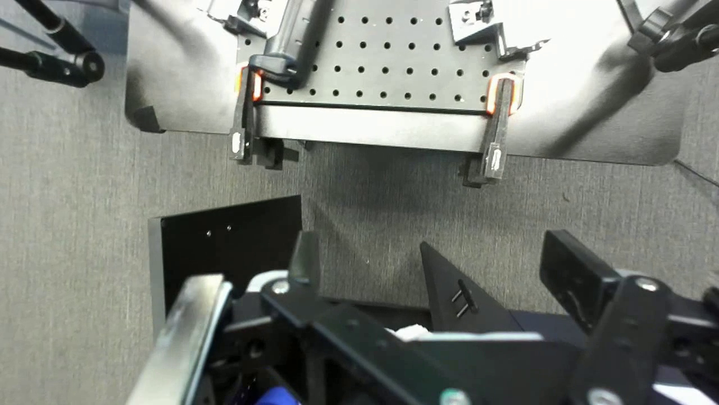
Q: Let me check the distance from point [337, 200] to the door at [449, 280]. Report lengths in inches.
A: approximately 25.0 in
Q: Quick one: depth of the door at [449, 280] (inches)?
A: approximately 32.9 in
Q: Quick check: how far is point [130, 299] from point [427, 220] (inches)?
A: approximately 43.4 in
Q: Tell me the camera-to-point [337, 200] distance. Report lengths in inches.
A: approximately 54.8 in
